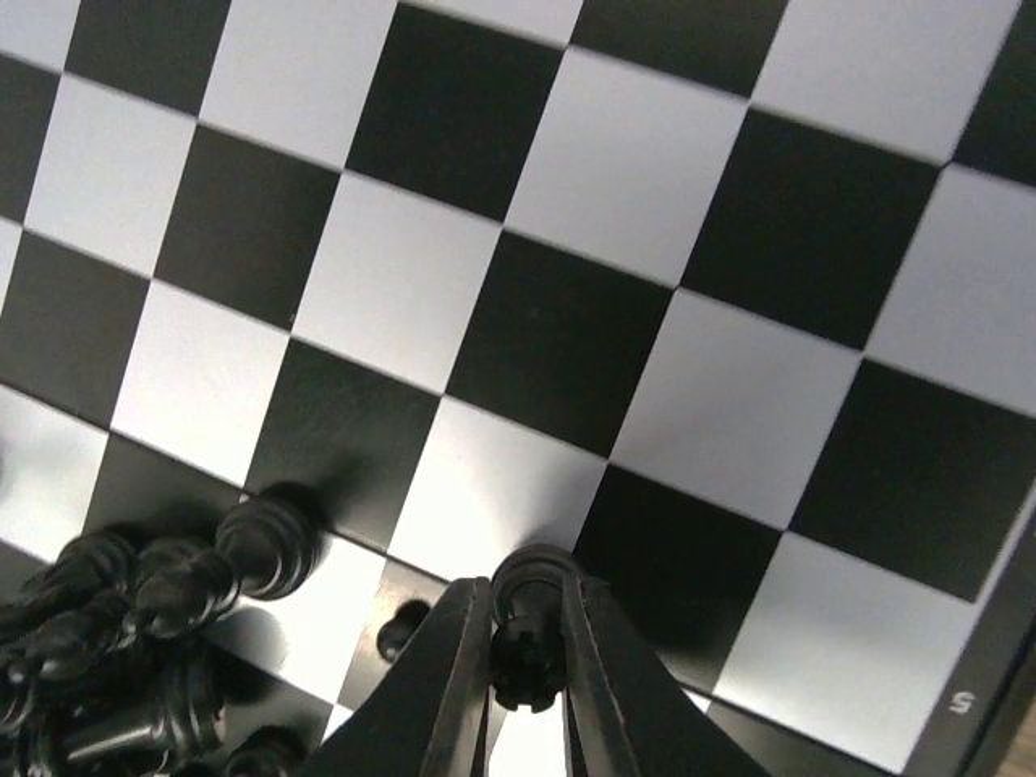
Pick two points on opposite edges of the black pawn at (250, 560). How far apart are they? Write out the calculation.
Actual size ≈ 3.2 cm
Endpoints: (157, 637), (306, 515)
Apparent size = √((306 - 157)² + (637 - 515)²) = 193 px
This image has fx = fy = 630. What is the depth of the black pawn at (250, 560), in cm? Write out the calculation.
Distance = focal length × actual size / apparent size = 630 × 3.2 / 193 = 10.4 cm
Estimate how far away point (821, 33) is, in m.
0.10
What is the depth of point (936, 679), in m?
0.10
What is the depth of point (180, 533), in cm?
12.5
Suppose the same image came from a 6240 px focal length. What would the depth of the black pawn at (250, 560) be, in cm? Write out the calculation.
Distance = focal length × actual size / apparent size = 6240 × 3.2 / 193 = 103.5 cm
